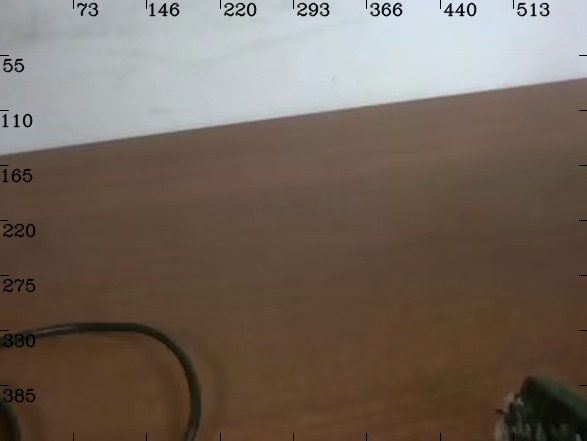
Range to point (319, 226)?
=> Around 44.0 cm.
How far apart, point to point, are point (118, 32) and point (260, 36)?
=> My estimate is 14.3 cm.
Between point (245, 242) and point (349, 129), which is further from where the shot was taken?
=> Point (349, 129) is further.
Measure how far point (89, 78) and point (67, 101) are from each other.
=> They're about 3.5 cm apart.
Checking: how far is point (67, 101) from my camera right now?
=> It's about 58.5 cm away.
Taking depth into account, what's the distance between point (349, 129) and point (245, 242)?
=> Roughly 21.1 cm in a straight line.
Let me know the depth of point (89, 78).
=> It's about 57.7 cm away.
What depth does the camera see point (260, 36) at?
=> It's about 58.0 cm away.
